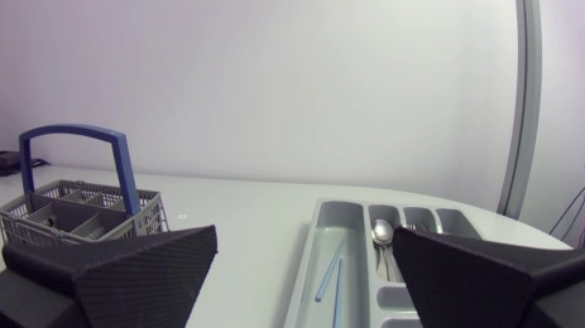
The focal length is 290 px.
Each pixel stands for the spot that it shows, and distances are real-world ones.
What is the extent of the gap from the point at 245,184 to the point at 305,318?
0.519 meters

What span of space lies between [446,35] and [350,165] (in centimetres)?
49.9

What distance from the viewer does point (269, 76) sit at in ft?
2.495

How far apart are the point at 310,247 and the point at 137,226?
8.61 inches

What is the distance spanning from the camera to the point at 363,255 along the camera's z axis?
0.385m

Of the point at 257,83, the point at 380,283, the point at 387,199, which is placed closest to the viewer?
the point at 380,283

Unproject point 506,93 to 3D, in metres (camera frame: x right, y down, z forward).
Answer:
(0.701, -0.231, 0.736)

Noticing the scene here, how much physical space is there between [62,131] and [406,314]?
414 millimetres

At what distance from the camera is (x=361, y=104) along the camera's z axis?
2.534 feet

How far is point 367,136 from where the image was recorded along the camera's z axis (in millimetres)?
794

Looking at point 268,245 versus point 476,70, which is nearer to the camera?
point 268,245

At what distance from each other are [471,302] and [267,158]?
0.771 m

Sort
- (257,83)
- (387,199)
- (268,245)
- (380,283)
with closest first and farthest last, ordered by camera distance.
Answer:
(380,283)
(268,245)
(387,199)
(257,83)

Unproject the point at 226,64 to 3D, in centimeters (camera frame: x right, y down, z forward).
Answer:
(-18.5, -27.5, 75.5)

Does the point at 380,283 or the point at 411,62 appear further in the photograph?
the point at 411,62

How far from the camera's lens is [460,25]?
697 mm

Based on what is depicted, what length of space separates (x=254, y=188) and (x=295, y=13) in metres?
0.492

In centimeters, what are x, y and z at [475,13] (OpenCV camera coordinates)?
(57.5, -48.1, 68.1)

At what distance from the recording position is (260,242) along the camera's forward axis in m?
0.478

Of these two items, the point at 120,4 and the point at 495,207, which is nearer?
the point at 120,4

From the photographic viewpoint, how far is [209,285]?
351 millimetres

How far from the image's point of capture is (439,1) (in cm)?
68.3

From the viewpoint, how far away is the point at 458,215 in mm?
473
